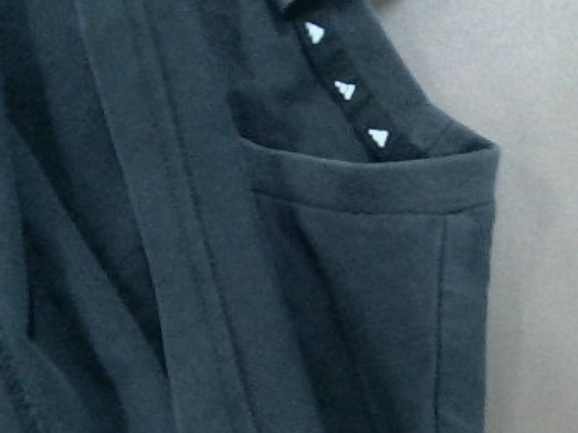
Input: How far away from the viewer does the surface at (548,166) sit?
Output: roughly 21.0 centimetres
Input: What's the depth to the surface at (67,423)?
Output: roughly 19.7 centimetres
Input: Taking depth into account, what's the distance between the surface at (67,423) and the surface at (278,418)?
Output: roughly 6.2 centimetres
Input: How far would I have to move to get from the surface at (548,166) to the surface at (215,341) in a straight line?
Output: roughly 11.1 centimetres
